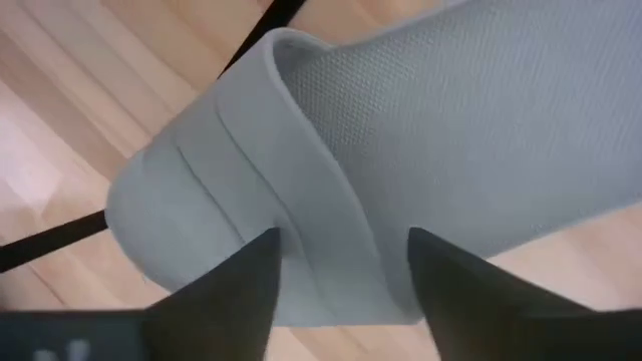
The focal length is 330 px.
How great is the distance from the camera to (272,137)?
103 mm

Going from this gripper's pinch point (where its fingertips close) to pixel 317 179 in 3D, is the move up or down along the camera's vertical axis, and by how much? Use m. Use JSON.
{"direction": "up", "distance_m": 0.019}

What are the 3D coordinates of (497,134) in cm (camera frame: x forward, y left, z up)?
(12.6, -7.0, 1.9)

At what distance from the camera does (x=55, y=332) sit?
0.112 ft

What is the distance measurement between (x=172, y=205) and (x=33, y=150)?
16.4 centimetres

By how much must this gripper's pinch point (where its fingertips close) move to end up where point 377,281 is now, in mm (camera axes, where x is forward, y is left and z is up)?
(4, -10, -16)

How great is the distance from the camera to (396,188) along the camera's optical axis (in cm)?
14.1

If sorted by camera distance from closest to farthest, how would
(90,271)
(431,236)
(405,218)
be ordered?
(431,236) → (405,218) → (90,271)

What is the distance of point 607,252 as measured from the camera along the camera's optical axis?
0.445 ft

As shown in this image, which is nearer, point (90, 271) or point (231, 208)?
point (231, 208)

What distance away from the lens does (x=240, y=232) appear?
118 mm

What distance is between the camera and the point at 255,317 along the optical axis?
7.4cm

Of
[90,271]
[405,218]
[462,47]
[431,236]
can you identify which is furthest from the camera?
[90,271]

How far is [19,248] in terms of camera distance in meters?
0.14

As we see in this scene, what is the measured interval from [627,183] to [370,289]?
0.351ft

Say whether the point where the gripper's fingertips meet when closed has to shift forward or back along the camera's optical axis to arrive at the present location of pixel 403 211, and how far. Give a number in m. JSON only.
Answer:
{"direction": "forward", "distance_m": 0.035}

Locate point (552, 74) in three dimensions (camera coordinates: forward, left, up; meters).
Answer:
(0.118, -0.086, 0.040)

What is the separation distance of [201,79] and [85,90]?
0.265 feet

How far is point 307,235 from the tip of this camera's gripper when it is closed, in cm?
1.4

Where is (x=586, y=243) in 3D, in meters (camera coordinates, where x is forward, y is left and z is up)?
(0.137, -0.115, -0.026)

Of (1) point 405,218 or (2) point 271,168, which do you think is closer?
(2) point 271,168

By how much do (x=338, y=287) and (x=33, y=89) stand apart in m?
0.23

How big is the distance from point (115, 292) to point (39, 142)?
11.4cm

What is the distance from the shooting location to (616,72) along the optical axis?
0.372 ft

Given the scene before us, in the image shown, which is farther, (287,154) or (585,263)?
(585,263)

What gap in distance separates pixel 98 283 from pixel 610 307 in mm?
302

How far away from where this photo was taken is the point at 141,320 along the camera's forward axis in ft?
0.11
